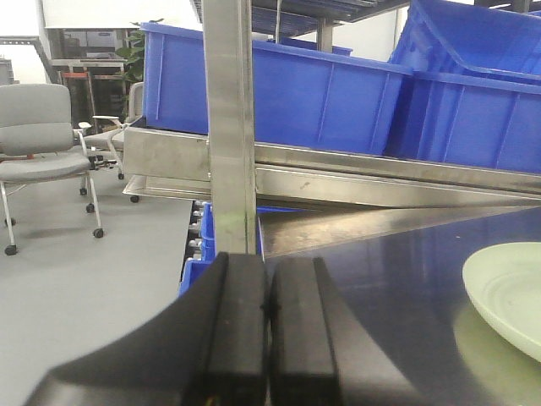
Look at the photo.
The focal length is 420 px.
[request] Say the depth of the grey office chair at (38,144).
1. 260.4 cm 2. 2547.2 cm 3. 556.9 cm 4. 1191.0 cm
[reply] 1.
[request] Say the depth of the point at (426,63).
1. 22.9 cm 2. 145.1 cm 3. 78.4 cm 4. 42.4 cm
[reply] 3.
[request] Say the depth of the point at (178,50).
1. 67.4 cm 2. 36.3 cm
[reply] 1.
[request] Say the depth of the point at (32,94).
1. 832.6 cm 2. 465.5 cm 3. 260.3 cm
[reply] 3.
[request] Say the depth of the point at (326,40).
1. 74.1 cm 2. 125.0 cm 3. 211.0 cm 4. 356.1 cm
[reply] 2.
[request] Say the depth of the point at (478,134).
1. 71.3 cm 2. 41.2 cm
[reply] 1.
